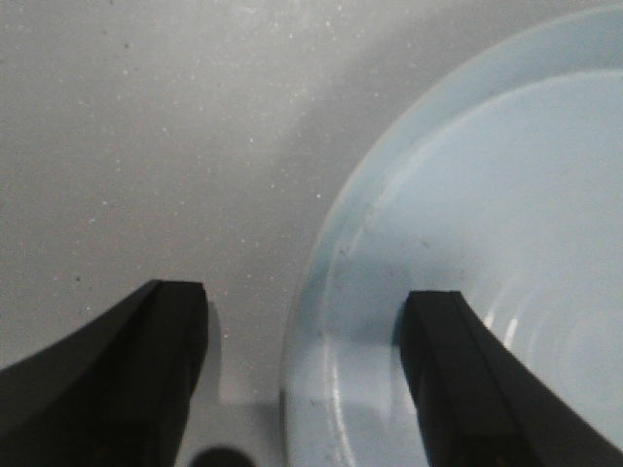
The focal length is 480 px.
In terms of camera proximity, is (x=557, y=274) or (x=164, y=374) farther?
(x=557, y=274)

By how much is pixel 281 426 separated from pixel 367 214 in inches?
2.46

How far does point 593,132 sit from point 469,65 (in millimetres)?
39

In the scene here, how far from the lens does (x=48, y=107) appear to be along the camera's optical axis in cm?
12.2

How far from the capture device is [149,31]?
4.83 inches

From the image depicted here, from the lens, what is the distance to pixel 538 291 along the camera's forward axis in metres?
0.131

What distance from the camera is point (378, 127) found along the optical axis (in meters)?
0.127

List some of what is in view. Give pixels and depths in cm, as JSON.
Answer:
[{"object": "plate", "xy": [486, 225], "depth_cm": 12.9}]

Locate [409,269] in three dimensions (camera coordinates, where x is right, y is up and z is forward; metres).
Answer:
(0.026, -0.016, 0.128)

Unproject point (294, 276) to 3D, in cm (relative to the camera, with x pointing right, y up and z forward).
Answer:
(-0.5, -1.7, 12.8)

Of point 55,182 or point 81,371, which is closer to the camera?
point 81,371

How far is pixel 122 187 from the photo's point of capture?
0.125 m

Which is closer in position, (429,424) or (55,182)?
(429,424)

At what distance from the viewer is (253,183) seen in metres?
0.126

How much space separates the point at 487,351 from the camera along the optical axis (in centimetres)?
9.1

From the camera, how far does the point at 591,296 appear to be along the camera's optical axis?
0.433 feet

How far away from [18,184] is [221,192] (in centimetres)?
5.1
